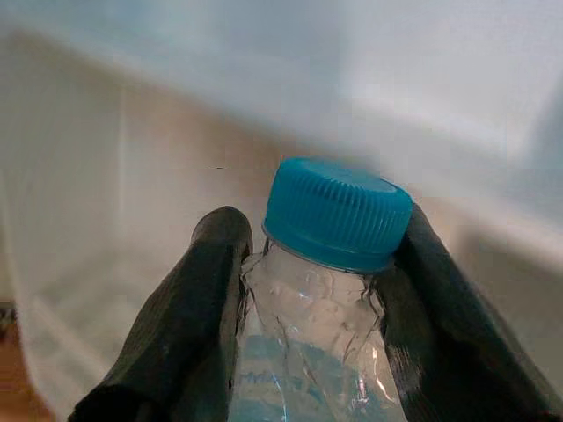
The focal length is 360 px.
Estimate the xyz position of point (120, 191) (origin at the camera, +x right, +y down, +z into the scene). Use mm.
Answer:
(-128, -12, 281)

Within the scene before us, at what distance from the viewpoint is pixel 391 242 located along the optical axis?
2.83 inches

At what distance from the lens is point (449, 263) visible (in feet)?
0.230

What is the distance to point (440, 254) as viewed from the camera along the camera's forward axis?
0.238 ft

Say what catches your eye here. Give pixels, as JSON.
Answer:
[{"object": "clear water bottle", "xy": [312, 352]}]

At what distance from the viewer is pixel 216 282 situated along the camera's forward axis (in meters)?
0.067

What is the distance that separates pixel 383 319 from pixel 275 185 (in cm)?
3.9

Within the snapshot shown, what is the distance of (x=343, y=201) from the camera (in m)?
0.065

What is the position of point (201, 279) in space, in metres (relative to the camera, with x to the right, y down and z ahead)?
(-0.015, 0.014, 0.067)

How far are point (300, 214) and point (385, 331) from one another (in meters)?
0.035

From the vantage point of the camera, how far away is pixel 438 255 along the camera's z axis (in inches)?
2.83

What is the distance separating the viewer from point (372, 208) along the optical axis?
2.54 inches

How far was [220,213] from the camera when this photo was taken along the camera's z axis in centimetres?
9.5

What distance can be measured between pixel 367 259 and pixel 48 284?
28.9 cm
